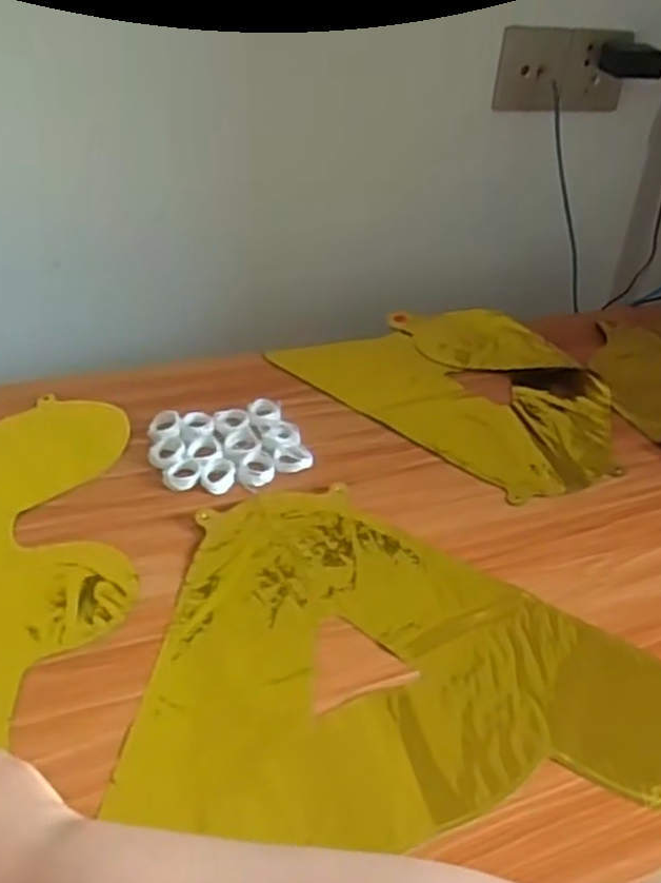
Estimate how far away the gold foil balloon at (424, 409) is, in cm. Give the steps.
Endpoints: (268, 354), (619, 469)
Real size ≈ 36.6 cm
Size in pixels = √((619 - 268)² + (469 - 354)²) = 369 px
Focal length ≈ 770 px
Depth = focal length · real size / size in pixels = 770 · 36.6 / 369 = 76.4 cm
